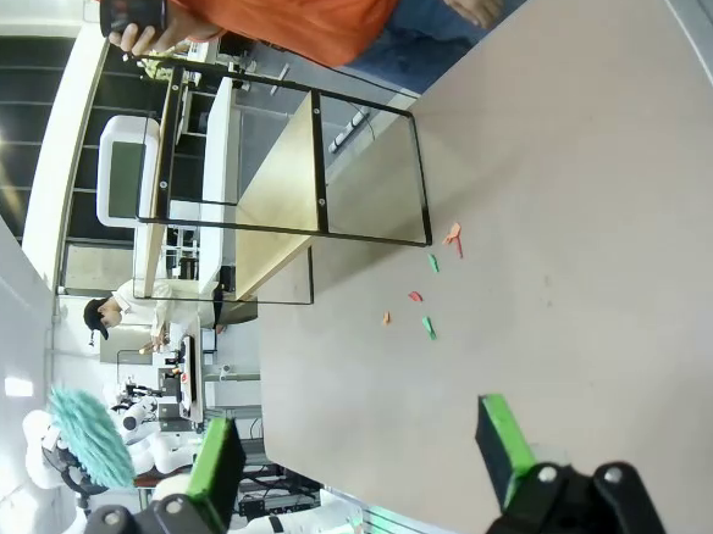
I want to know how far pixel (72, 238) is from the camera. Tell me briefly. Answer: The scene depth at pixel (72, 238) is 16.5 feet.
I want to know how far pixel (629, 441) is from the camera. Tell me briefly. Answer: The scene depth at pixel (629, 441) is 1.0 feet.
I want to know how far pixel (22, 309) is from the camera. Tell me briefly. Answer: The scene depth at pixel (22, 309) is 11.8 feet.
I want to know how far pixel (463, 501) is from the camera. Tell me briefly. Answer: The scene depth at pixel (463, 501) is 1.5 feet.
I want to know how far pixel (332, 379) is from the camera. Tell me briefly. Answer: The scene depth at pixel (332, 379) is 2.6 feet.
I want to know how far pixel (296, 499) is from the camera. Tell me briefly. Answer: The scene depth at pixel (296, 499) is 7.6 feet.
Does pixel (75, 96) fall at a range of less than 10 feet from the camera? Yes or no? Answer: No
